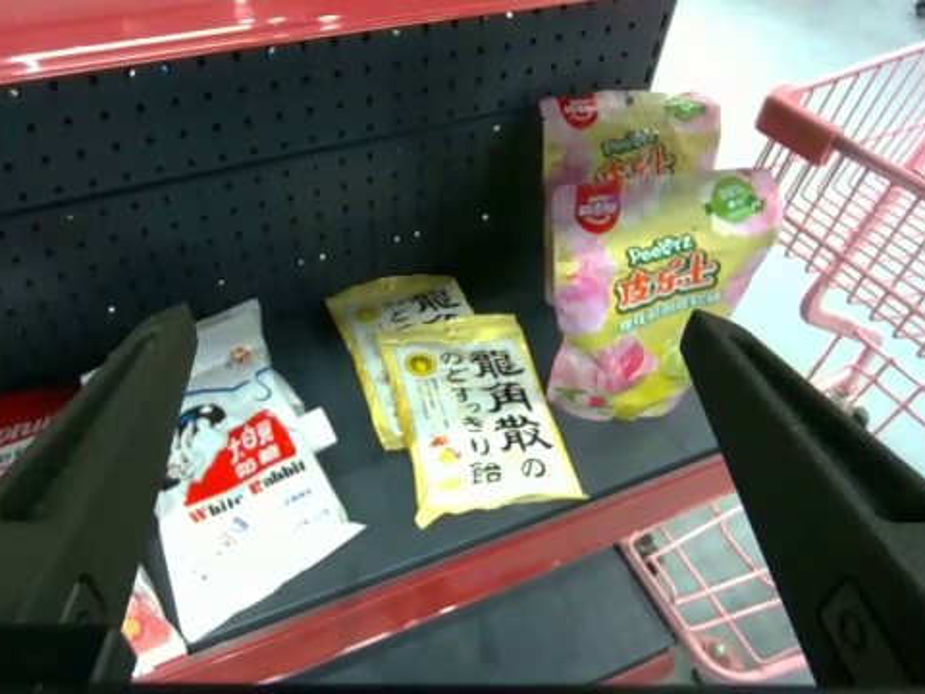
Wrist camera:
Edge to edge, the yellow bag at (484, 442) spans 12 centimetres.
